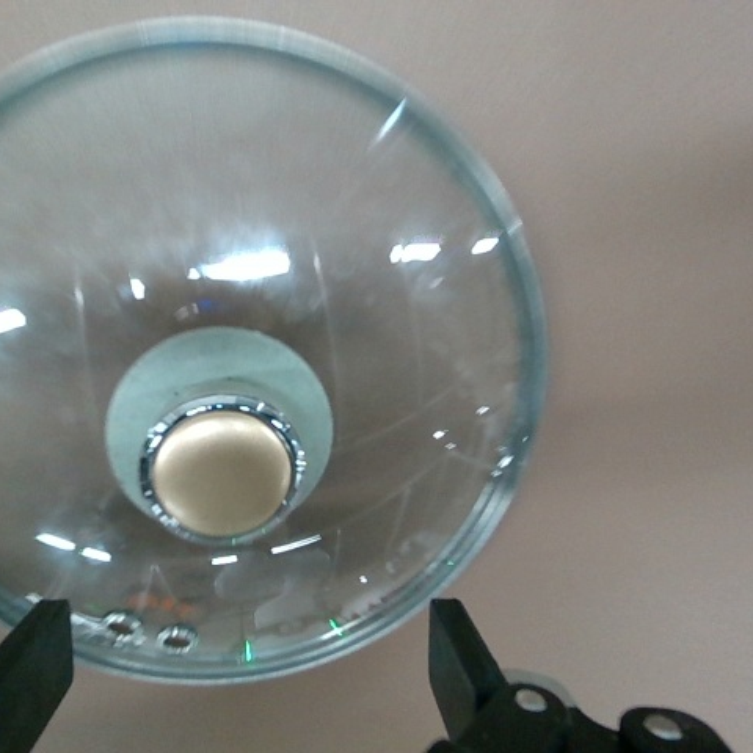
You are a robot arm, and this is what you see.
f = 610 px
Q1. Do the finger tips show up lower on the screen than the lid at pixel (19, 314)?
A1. yes

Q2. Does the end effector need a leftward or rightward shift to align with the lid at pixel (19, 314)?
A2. left

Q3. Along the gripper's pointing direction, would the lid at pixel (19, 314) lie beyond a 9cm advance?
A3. no

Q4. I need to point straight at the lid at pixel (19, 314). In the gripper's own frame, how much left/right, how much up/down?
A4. left: 8.2cm; up: 8.2cm

